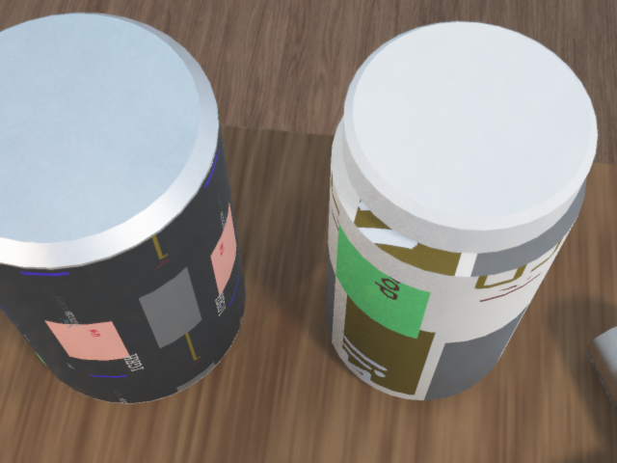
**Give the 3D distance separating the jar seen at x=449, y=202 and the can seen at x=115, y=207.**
approx. 7.4 cm

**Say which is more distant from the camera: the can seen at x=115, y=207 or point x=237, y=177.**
point x=237, y=177

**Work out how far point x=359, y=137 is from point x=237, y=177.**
approx. 14.1 cm

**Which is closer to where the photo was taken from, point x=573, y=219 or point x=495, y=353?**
point x=573, y=219

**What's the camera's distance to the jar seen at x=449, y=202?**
approx. 18.9 cm

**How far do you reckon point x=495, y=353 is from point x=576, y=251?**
approx. 7.1 cm

